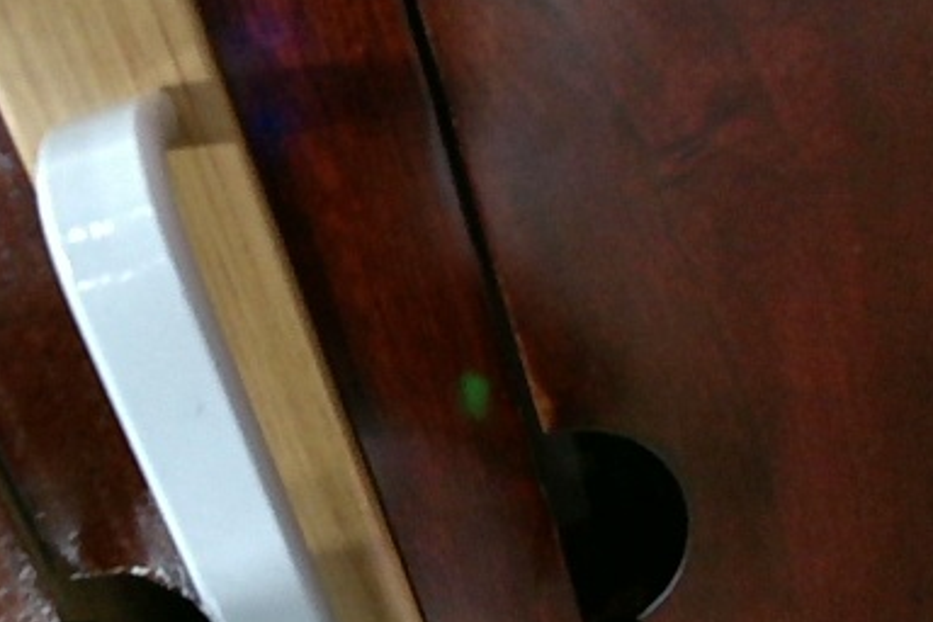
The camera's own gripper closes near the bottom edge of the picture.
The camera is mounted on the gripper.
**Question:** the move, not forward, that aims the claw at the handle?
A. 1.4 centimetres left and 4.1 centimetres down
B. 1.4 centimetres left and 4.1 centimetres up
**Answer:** B. 1.4 centimetres left and 4.1 centimetres up

